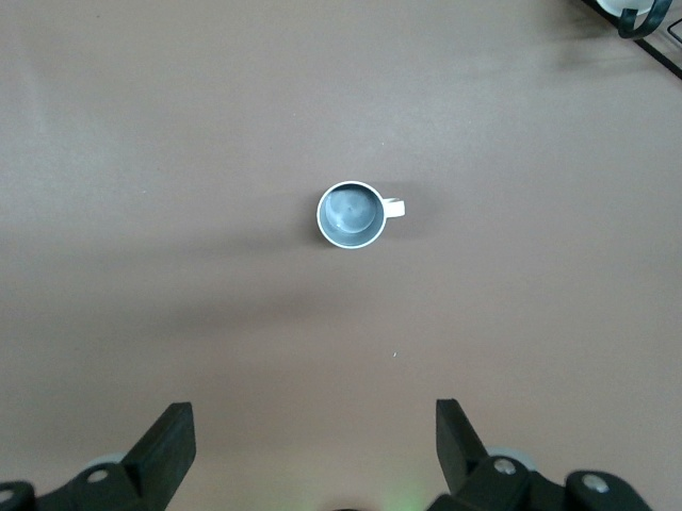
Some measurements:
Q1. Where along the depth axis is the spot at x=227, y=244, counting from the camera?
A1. 60.1 cm

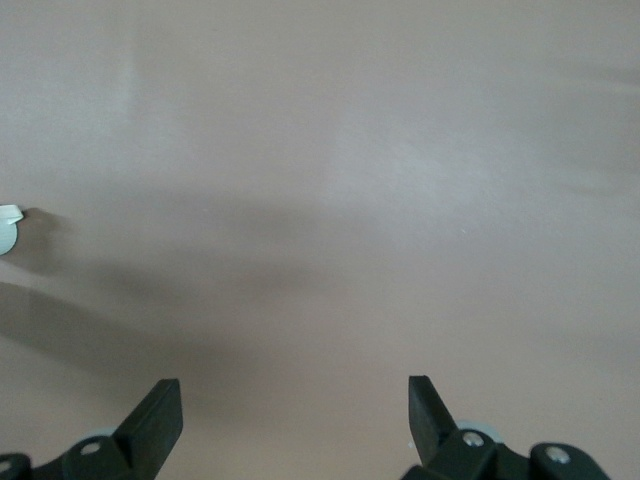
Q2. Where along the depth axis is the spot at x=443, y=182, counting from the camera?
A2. 49.4 cm

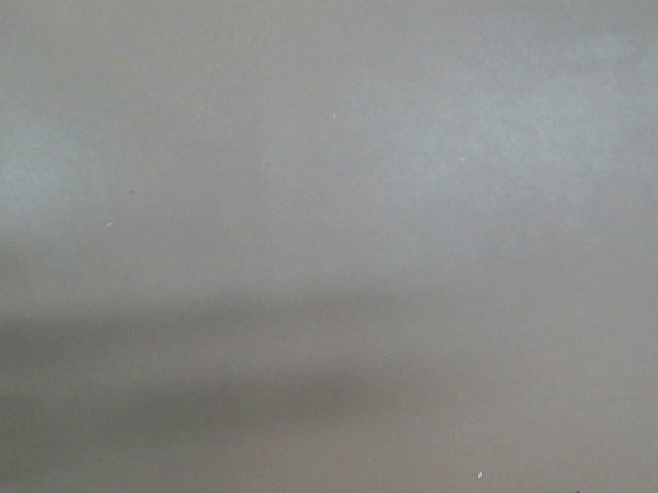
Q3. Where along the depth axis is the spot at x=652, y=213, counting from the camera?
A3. 57.5 cm

